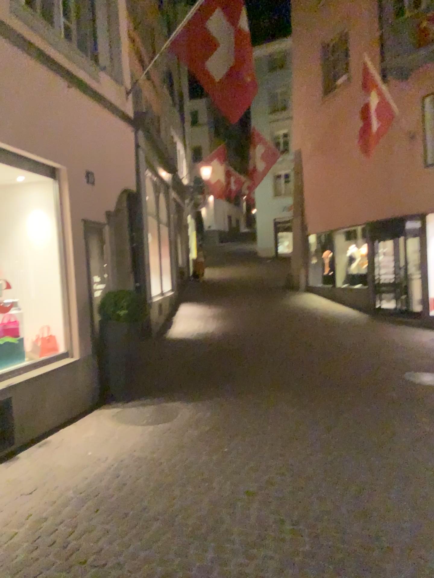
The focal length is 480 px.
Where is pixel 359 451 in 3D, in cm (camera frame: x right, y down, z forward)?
(124, 146, 414)

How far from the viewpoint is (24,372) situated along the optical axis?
4.43 m

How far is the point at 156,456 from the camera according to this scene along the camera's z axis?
3.87 meters

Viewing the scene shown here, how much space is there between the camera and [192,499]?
3238mm

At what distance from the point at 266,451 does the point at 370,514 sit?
42.1 inches

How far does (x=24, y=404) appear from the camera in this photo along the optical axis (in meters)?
4.32

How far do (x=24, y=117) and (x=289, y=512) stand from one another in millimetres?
4010

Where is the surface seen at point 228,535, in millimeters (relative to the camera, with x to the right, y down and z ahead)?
(73, 1501, 2846)

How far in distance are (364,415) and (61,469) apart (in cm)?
304

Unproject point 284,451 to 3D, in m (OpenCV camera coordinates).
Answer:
(0.58, 1.43, 4.05)

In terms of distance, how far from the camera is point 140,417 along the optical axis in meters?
4.72

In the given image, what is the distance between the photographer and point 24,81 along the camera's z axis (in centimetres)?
444

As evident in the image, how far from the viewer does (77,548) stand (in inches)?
104

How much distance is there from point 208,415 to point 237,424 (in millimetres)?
352

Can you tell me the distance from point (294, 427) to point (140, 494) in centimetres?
185

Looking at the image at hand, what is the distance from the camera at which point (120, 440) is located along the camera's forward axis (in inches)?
164

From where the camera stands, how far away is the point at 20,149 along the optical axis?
173 inches
